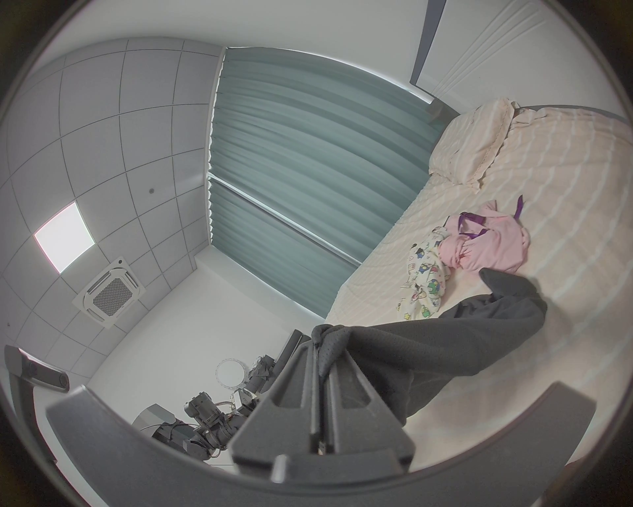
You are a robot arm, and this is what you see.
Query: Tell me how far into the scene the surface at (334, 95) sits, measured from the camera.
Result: about 1.19 meters
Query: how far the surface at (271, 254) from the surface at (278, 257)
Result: about 0.13 meters
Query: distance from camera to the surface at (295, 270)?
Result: about 2.71 meters
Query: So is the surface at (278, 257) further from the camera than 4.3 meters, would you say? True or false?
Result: false
